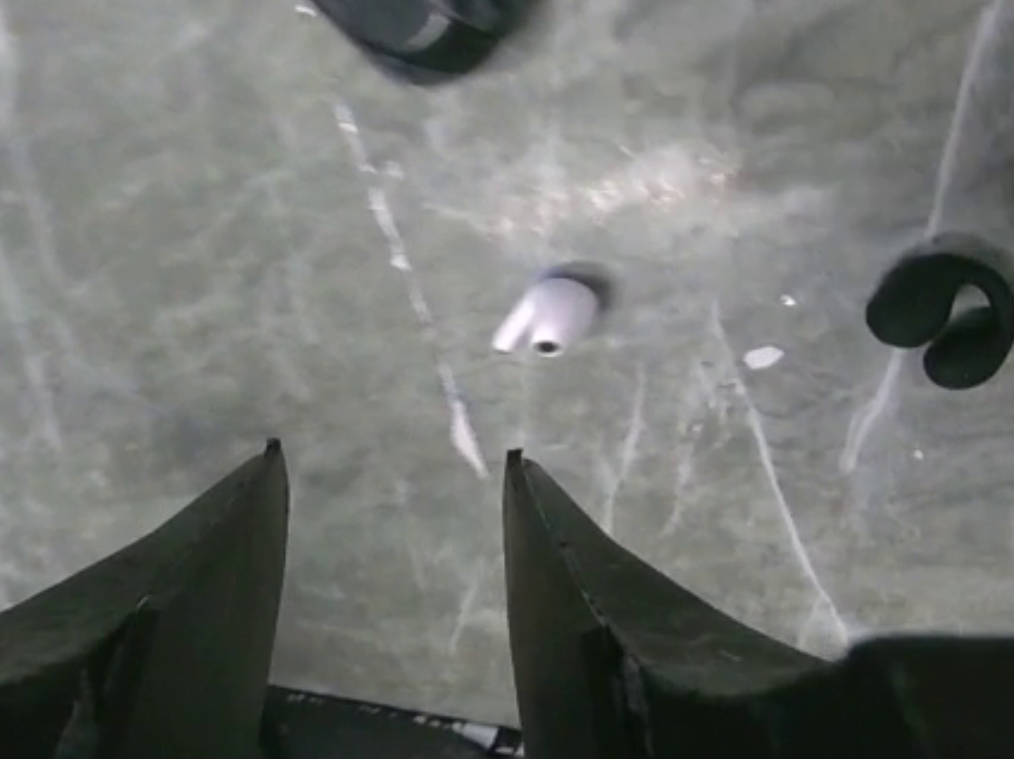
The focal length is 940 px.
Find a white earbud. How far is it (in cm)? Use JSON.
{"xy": [555, 312], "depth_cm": 22.4}
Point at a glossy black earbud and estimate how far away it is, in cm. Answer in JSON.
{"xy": [910, 312], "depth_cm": 17.5}
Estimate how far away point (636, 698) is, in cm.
5.8
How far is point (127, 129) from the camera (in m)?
0.27
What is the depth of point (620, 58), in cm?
19.0
